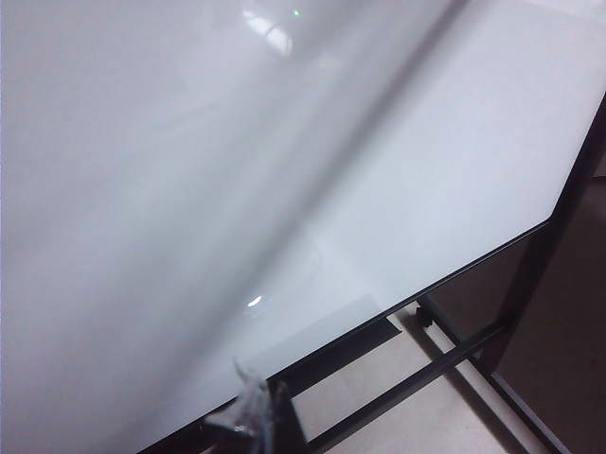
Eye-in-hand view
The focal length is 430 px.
left/right shift for the whiteboard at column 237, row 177:
5 cm left
end effector advance needed to reach the whiteboard:
24 cm
